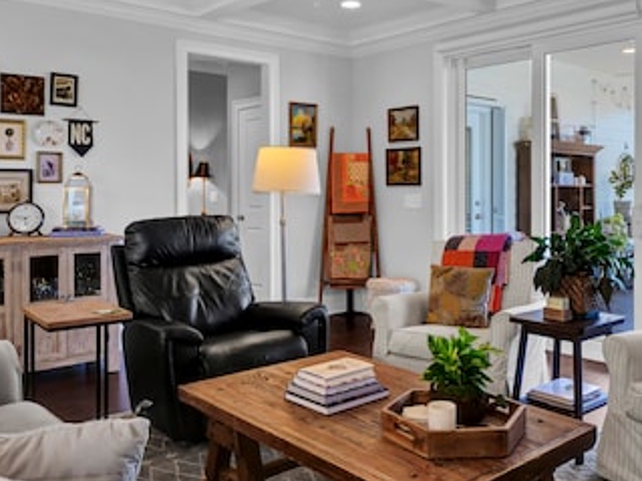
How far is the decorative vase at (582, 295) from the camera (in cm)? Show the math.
Edge pixels: (573, 275), (588, 315)
Real span ~ 20.3 cm
Span in the image = sqrt((588 - 573)**2 + (315 - 275)**2) = 43 px
Focal length ~ 680 px
Depth = focal length * real span / span in the image = 680 * 20.3 / 43 = 321.0 cm
